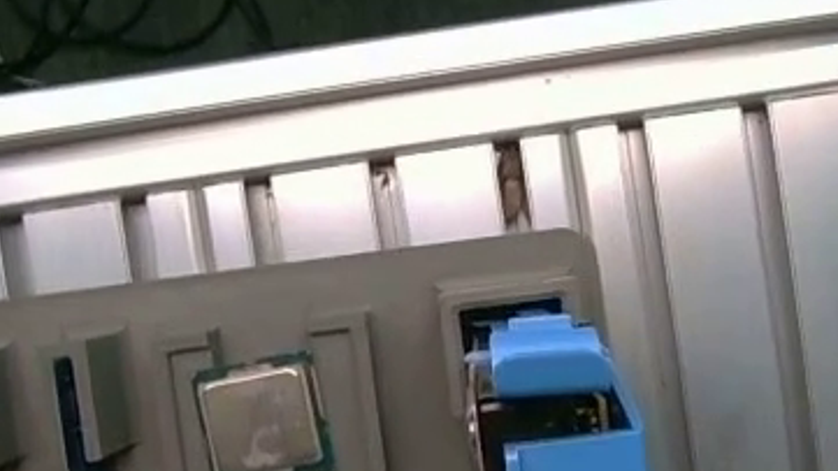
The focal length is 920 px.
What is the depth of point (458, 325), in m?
0.273
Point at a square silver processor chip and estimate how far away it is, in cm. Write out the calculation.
Location: (261, 409)
Opposite edges: (206, 433), (318, 412)
Size in pixels = sqrt((318 - 206)^2 + (433 - 412)^2) = 114 px
True size ≈ 3.4 cm
Distance from the camera = focal length * true size / size in pixels = 920 * 3.4 / 114 = 27.4 cm
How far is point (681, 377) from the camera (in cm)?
29.5
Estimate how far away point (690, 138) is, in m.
0.293
